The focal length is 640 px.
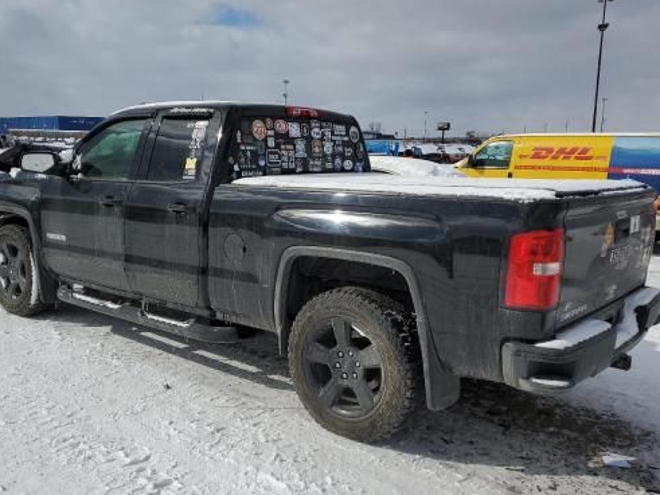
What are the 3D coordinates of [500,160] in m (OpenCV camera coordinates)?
(3.54, -1.80, 13.66)

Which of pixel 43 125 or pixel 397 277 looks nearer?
pixel 397 277

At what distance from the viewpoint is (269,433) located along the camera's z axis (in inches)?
141

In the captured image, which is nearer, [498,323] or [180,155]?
[498,323]

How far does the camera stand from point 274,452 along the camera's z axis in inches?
133

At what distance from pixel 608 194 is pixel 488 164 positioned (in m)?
10.9

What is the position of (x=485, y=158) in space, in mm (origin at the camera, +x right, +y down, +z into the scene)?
(3312, -1899, 13968)

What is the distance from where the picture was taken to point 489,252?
9.45ft

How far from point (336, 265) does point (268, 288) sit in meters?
0.43

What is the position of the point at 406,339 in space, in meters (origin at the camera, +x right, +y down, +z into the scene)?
(0.39, 0.47, 3.28)

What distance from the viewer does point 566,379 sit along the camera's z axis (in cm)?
287

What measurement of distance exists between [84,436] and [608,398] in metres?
3.29

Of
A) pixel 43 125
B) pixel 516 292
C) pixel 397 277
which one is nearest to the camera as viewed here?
pixel 516 292

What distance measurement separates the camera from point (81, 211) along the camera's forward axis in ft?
16.0

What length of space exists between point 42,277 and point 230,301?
2.36 metres

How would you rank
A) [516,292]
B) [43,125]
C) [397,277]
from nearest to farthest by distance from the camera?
1. [516,292]
2. [397,277]
3. [43,125]

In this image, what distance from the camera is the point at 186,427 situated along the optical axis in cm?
362

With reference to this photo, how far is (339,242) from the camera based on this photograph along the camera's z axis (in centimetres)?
338

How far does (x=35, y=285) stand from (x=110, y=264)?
3.99ft

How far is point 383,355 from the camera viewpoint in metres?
3.31

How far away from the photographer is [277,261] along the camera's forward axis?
144 inches

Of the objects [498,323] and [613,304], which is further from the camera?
[613,304]

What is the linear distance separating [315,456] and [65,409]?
158cm
